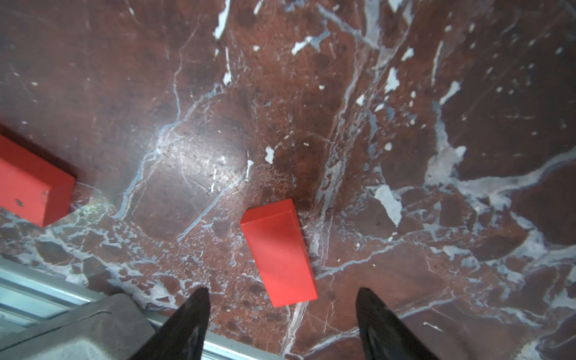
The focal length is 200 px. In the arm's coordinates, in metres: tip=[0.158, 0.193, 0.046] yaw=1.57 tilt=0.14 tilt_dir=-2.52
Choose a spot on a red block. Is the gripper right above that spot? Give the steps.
Red block: at (268, 224)
Going straight down, the gripper lands at: (281, 259)
Gap right in the image ≈ -0.007 m
Gap up in the image ≈ 0.022 m
Image right, in the arm's axes = (cos(yaw), sin(yaw)) = (cos(1.57), sin(1.57)) = (0.001, 1.000)
Image up, in the arm's axes = (-sin(yaw), cos(yaw)) = (-1.000, 0.001)
Move = gap right * image right + gap up * image up = -0.007 * (0.001, 1.000) + 0.022 * (-1.000, 0.001) = (-0.022, -0.007) m
Target = tip + move = (0.158, 0.193) + (-0.022, -0.007) = (0.136, 0.186) m
Distance to move = sqrt((-0.022)^2 + (-0.007)^2) = 0.023 m
Lined up (within 0.02 m)? 0.023 >= 0.02, so no
